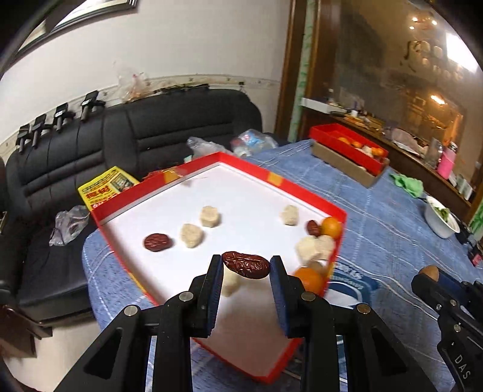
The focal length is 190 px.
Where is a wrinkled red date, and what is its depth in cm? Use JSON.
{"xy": [249, 266], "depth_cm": 11.4}
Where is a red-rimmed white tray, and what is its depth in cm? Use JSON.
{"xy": [249, 195], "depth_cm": 29.8}
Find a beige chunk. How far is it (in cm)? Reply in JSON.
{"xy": [192, 234], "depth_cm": 20.1}
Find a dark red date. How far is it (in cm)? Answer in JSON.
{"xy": [155, 242], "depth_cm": 18.2}
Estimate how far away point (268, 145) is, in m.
0.956
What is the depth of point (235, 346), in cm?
13.1
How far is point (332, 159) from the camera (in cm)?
45.2
